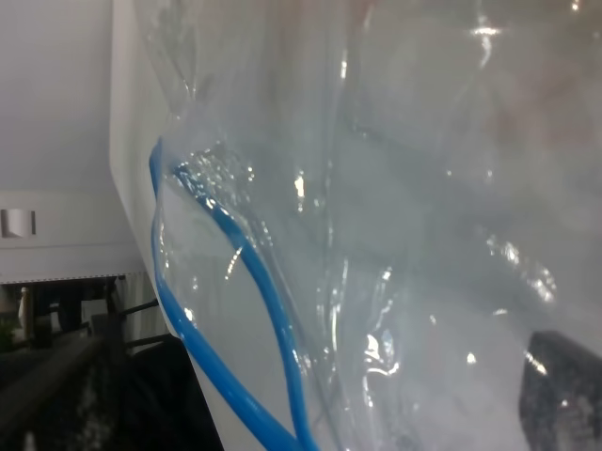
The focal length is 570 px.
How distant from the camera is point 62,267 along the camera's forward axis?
1.599m

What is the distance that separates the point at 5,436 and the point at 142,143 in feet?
1.638

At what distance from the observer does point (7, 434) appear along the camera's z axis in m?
0.084

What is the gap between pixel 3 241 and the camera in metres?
1.489

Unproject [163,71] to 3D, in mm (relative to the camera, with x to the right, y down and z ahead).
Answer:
(-115, -128, 475)

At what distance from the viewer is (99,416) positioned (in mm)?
113

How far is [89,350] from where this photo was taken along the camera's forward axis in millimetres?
110

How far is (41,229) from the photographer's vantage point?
4.898ft

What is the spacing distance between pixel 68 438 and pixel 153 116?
17.22 inches

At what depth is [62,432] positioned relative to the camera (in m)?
0.100

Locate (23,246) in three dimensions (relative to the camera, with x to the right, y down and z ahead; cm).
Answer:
(-73.0, 5.3, 151.4)

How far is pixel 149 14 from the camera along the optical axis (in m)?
0.510

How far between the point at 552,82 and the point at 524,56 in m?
0.012

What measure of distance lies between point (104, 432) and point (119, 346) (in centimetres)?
53.4
